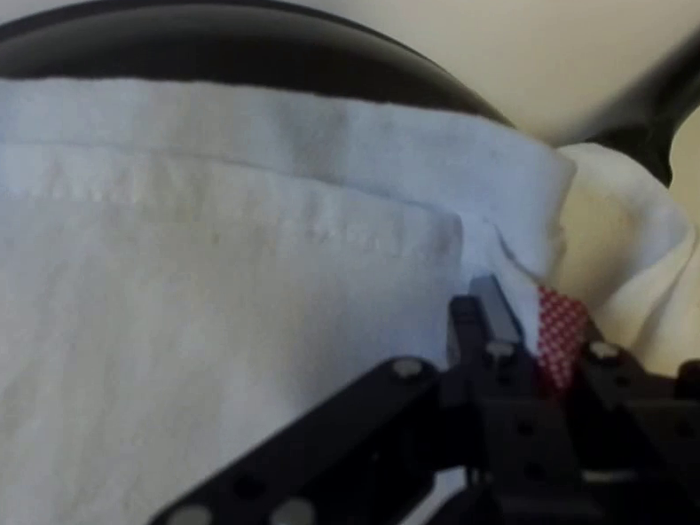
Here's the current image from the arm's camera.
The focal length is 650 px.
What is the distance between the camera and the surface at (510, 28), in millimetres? Relative to the camera, the surface at (510, 28) sits at a depth of 275 millimetres.
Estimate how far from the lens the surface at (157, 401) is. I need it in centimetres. The surface at (157, 401) appears at a camera distance of 16.5 centimetres.
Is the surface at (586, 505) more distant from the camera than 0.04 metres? Yes.
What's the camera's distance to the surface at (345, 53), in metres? Looking through the camera, the surface at (345, 53) is about 0.225 metres away.
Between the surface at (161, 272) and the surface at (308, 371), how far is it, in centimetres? The surface at (308, 371) and the surface at (161, 272) sit about 4.5 centimetres from each other.
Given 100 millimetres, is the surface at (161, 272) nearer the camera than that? No.
